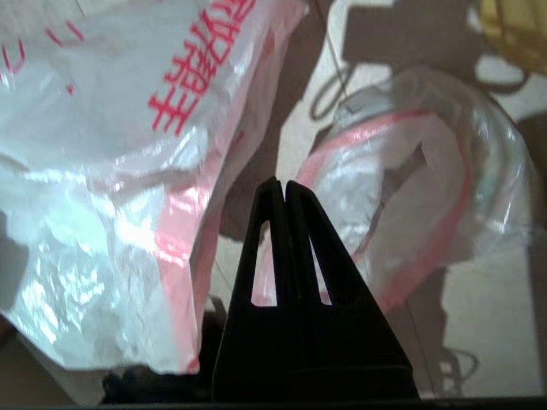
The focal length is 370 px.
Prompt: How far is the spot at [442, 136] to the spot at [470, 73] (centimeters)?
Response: Around 11.2 centimetres.

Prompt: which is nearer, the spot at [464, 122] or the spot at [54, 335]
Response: It's the spot at [54, 335].

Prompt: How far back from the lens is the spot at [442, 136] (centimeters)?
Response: Maybe 37.8 centimetres.

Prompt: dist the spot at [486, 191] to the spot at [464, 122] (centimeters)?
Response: 7.8 centimetres

